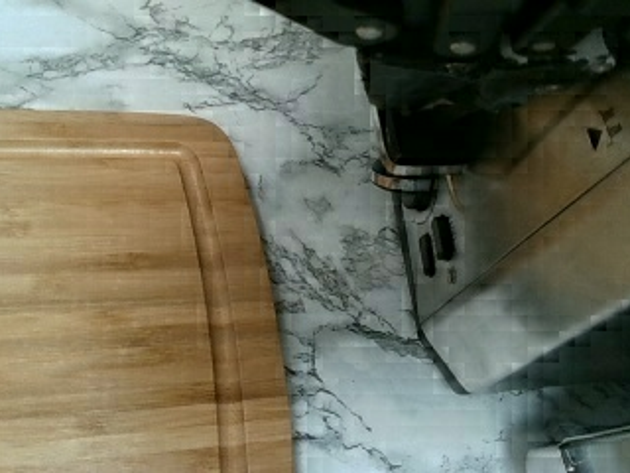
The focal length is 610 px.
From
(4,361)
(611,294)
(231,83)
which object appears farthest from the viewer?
(231,83)

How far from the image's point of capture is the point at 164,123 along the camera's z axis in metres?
0.263

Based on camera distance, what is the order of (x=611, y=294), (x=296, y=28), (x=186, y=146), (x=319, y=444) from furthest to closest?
(x=296, y=28) → (x=186, y=146) → (x=319, y=444) → (x=611, y=294)

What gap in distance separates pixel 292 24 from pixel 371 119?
69 millimetres

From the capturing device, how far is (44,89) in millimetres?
281

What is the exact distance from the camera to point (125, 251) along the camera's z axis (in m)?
0.237

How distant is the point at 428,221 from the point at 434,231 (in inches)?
0.45

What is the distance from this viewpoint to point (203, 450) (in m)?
0.213

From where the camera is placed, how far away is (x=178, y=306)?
0.761 feet

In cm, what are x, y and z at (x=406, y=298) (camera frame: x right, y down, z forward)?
(4.1, 2.8, 27.1)

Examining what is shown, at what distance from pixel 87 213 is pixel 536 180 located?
16.8cm

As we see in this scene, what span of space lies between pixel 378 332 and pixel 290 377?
0.043 m

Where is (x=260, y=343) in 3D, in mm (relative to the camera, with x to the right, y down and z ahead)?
(-21, 41, 233)

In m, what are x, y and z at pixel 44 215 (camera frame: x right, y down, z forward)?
(-0.104, -0.008, 0.237)

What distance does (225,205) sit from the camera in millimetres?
253

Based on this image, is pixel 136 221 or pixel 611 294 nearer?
pixel 611 294

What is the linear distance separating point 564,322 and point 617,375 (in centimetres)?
12.9

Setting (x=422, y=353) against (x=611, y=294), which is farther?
(x=422, y=353)

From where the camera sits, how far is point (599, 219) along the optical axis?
0.142 metres

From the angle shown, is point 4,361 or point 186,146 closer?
point 4,361

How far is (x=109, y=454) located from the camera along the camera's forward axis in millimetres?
207

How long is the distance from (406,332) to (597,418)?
0.297ft

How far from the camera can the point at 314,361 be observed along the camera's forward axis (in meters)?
0.252
